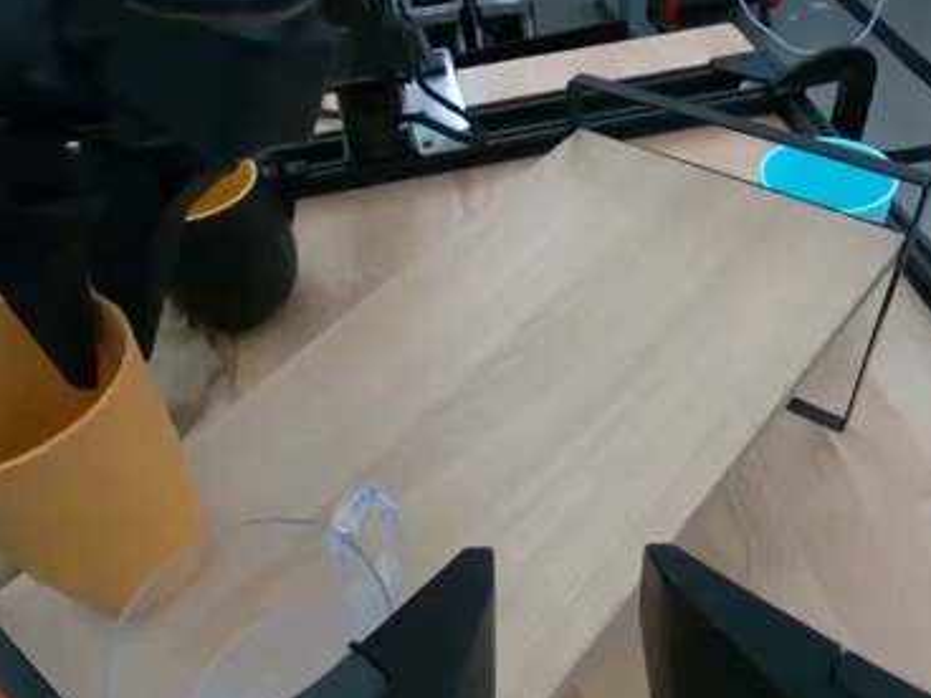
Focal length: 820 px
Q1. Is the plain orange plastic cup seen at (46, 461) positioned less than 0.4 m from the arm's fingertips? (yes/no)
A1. yes

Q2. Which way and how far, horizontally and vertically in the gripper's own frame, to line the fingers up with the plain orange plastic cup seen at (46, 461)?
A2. 0.136 m left and 0.032 m down

